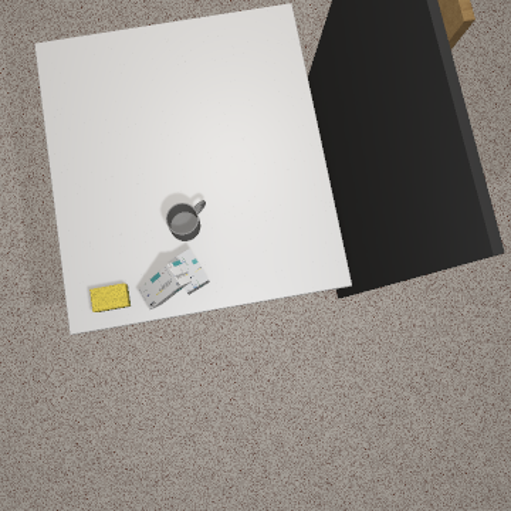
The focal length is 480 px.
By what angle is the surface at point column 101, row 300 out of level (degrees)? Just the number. 0
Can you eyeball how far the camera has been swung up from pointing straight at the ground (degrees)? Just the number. 9
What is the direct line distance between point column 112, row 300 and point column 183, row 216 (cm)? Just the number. 28.2
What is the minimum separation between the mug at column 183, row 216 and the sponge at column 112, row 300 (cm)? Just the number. 17.2
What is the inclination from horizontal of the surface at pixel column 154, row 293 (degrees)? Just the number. 42
